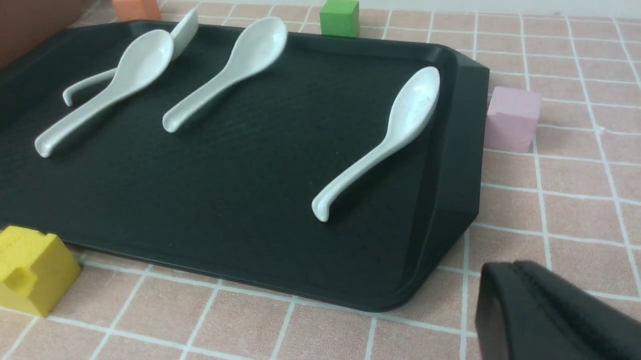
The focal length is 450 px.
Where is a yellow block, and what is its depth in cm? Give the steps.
Location: (29, 270)
Opposite edges: (26, 313), (44, 233)
Size in the image = √((44 − 26)² + (313 − 233)²) = 82 px
True size ≈ 5.0 cm
Distance = focal length × true size / size in the image = 450 × 5.0 / 82 = 27.4 cm
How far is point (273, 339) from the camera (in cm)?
25.8
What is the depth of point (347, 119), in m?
0.400
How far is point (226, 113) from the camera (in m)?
0.415
